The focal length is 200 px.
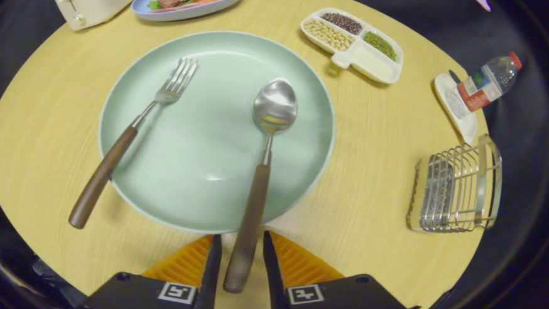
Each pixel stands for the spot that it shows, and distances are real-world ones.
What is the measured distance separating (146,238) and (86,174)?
3.85 inches

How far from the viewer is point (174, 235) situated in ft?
0.466

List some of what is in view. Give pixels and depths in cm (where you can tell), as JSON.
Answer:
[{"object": "pale round wooden table", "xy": [366, 192], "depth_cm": 18.5}, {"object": "steel spoon", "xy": [260, 167]}, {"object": "pale green round plate", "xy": [196, 167], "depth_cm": 15.8}, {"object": "blue plate", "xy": [186, 12], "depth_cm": 18.8}, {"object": "white divided tray", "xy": [354, 43], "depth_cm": 23.4}, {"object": "matching brown-handled steel fork", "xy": [130, 136], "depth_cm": 12.7}]

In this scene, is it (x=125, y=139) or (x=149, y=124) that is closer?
(x=125, y=139)

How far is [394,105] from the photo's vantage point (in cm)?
22.9

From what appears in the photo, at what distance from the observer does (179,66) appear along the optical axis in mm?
175

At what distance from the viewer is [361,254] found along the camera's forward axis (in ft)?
0.541

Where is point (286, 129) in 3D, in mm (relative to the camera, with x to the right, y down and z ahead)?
(10, -25, 176)

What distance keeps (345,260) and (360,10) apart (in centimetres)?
55.2

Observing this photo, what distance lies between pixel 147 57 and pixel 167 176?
0.139m

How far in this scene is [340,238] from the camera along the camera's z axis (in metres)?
0.167

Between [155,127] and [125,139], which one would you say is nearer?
[125,139]

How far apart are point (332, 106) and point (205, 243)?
0.161 m

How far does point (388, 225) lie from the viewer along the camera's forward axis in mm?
179

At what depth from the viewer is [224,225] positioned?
5.34 inches

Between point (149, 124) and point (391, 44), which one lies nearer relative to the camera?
point (149, 124)

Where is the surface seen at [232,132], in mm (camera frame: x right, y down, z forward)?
(-36, -22, 173)

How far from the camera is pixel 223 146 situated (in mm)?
168
